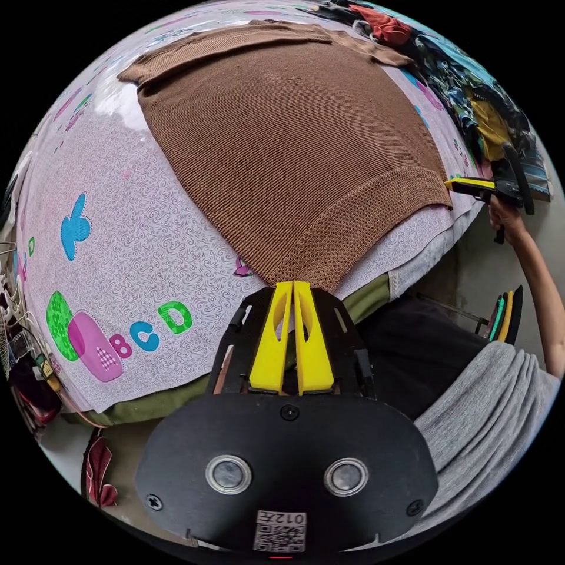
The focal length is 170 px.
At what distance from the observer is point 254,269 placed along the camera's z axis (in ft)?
0.569

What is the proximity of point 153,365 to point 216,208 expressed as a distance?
219mm

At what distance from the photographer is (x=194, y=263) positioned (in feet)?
0.541

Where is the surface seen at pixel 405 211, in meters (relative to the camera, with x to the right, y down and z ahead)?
(0.181, -0.111, 0.189)

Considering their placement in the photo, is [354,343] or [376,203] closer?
[354,343]

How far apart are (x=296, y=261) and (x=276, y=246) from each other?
2.8 centimetres

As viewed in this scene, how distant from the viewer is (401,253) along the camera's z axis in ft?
0.685

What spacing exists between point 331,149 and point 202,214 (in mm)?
175

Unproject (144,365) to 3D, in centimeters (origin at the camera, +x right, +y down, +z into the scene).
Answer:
(-19.6, 11.1, 16.6)

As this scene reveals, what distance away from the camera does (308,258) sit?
0.186m

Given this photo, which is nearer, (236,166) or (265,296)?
(265,296)

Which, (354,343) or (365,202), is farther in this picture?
(365,202)

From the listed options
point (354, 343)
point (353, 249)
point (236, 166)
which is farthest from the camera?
point (353, 249)

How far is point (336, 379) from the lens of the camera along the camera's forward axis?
2.51 inches

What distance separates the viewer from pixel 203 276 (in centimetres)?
17.0

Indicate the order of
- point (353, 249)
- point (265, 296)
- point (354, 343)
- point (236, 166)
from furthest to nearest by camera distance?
point (353, 249) → point (236, 166) → point (265, 296) → point (354, 343)

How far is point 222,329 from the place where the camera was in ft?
0.603

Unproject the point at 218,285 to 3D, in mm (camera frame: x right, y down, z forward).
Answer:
(-72, -1, 175)

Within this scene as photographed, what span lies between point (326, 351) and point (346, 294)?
0.496ft

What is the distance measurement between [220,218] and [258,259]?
60 mm

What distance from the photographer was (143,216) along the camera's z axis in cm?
14.1

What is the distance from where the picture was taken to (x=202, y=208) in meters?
0.149

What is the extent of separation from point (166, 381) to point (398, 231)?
1.313 feet
